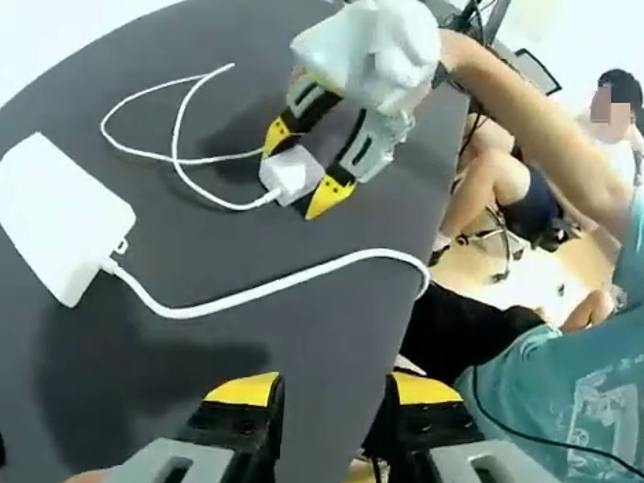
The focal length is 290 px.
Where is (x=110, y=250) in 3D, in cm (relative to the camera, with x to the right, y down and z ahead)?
(-17.9, 0.6, 19.9)

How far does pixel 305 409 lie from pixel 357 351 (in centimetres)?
6.6

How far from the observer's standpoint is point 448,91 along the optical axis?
52.6cm

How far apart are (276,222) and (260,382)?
0.180m

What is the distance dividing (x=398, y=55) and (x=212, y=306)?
0.192 metres

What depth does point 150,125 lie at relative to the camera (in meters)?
0.273

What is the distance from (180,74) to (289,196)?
265mm

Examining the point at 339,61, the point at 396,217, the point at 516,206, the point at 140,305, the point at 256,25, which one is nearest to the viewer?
the point at 339,61

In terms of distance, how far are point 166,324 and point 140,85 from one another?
318 millimetres

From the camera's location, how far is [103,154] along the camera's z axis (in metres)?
0.240

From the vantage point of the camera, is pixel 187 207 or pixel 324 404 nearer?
pixel 324 404

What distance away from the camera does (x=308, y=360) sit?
21.8 centimetres

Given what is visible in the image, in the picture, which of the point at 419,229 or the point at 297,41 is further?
the point at 419,229

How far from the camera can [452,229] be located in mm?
1124

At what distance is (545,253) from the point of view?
64.36 inches

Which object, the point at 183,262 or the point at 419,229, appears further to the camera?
the point at 419,229

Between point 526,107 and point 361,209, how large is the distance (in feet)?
0.663

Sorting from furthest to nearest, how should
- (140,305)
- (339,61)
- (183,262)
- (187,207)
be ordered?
(187,207) → (183,262) → (140,305) → (339,61)

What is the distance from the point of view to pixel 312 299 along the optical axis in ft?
0.793

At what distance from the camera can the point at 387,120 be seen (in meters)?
0.192

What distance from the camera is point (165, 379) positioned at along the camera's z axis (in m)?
0.178

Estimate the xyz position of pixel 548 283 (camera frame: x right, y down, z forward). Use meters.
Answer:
(1.535, 0.276, 1.524)

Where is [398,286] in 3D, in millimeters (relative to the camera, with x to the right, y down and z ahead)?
(74, 43, 273)
